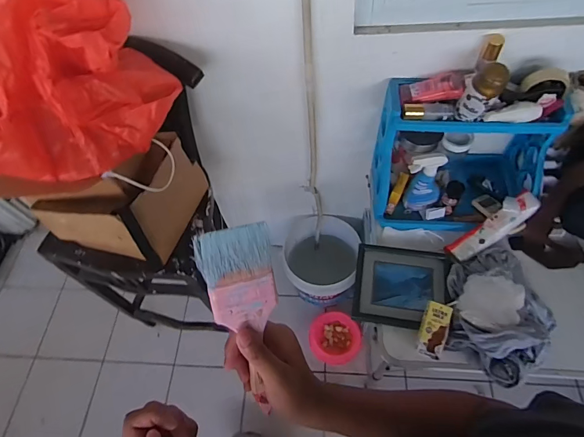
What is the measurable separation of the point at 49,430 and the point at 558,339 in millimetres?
1827

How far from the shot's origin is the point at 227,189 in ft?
4.466

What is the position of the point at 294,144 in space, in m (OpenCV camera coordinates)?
(0.008, -0.236, 1.186)

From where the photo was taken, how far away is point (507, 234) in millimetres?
998

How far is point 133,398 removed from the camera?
5.037ft

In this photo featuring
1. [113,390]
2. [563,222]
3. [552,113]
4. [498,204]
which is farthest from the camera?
[113,390]

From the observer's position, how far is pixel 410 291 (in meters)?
0.933

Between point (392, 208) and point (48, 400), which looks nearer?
point (392, 208)

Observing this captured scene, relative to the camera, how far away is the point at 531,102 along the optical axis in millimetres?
823

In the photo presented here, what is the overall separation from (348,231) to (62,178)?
1026 millimetres

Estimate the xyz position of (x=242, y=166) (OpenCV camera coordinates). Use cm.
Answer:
(-17.2, -18.2, 128.9)

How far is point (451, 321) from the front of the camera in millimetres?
865

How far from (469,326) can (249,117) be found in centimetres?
81.3

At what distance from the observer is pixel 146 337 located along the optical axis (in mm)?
1617

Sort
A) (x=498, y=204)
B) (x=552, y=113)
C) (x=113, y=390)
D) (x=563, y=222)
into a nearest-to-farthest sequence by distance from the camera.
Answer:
(x=552, y=113)
(x=563, y=222)
(x=498, y=204)
(x=113, y=390)

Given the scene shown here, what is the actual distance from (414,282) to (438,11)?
24.75 inches

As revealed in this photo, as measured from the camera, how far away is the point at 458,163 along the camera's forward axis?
1.085m

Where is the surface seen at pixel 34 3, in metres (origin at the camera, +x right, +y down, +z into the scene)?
(-0.415, -0.348, 0.599)

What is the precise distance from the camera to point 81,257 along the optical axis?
3.188ft

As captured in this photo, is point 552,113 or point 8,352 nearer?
point 552,113

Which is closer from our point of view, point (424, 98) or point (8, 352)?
point (424, 98)

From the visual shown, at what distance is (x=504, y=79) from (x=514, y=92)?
97 millimetres

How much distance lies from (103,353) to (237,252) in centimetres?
161.2
